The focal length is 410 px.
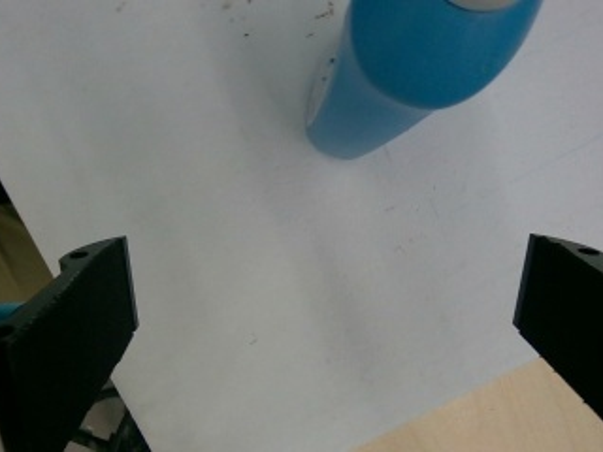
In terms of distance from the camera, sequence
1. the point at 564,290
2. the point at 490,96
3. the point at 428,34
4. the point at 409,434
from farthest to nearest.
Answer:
the point at 409,434 → the point at 490,96 → the point at 428,34 → the point at 564,290

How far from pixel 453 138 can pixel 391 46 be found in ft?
0.611

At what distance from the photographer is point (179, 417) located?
10.97 inches

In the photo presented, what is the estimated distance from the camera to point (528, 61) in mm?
281

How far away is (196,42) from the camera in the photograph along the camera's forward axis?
0.857 ft

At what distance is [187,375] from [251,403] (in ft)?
0.159

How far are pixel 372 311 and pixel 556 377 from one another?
151 millimetres

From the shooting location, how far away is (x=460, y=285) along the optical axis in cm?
29.1

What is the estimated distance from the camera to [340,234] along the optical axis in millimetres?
280

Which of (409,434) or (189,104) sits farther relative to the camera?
(409,434)

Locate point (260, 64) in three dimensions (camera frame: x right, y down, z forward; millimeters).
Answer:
(-27, -105, 266)

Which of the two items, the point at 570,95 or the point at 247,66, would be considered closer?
the point at 247,66

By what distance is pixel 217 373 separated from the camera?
0.279m

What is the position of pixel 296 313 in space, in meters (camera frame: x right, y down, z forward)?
(-0.004, 0.060, 0.281)

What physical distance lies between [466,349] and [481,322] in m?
0.021

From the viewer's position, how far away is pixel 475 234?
289 millimetres

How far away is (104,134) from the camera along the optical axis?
0.260m
